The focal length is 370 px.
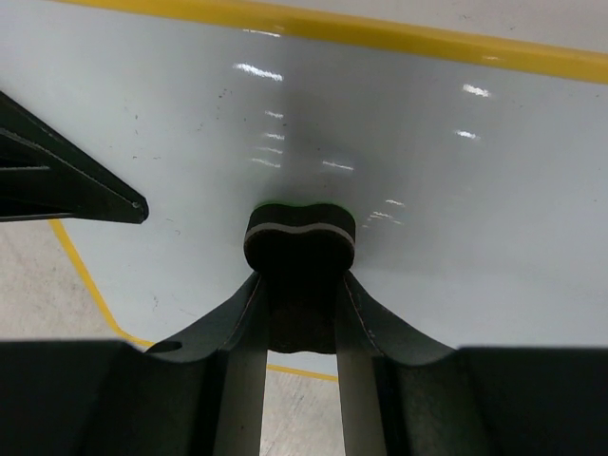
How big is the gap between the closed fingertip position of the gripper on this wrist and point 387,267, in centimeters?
3.7

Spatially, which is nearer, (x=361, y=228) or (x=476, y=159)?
(x=476, y=159)

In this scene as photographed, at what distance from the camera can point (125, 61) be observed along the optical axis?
0.106 metres

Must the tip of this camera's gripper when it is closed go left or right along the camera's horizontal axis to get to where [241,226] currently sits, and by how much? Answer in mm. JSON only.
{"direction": "left", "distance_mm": 25}

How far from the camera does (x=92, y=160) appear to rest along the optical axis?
135 mm

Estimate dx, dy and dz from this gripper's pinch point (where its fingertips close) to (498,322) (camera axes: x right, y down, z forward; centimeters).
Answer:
(8.9, 2.3, 1.7)

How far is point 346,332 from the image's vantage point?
0.098 m

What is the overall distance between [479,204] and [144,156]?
4.63 inches

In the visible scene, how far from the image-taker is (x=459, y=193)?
0.124 meters

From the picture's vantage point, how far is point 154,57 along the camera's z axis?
0.104m

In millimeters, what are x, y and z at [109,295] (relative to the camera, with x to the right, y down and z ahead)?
(-108, 35, 204)

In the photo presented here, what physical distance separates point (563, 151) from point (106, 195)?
0.156 metres

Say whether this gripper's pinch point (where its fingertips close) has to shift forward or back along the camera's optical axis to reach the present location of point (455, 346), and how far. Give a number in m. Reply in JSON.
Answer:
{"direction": "forward", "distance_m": 0.036}

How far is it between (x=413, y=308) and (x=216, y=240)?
0.313ft

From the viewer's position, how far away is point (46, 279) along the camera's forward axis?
0.267 m

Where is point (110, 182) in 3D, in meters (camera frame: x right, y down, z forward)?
(-0.074, -0.019, 0.139)

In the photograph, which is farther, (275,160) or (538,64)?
(275,160)

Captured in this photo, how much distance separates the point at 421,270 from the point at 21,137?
0.157m

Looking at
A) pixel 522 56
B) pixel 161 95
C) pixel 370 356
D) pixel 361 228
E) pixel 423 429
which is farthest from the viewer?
pixel 361 228

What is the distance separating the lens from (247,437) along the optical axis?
8.3 centimetres

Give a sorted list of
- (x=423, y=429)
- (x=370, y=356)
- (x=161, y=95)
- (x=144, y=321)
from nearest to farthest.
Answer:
(x=423, y=429) < (x=370, y=356) < (x=161, y=95) < (x=144, y=321)

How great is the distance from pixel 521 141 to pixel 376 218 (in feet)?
0.174

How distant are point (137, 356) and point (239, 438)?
0.171ft

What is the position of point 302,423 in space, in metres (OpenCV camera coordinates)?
(-0.002, 0.141, 0.274)

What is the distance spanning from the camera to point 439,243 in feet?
0.468

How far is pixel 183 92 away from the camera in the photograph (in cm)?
11.1
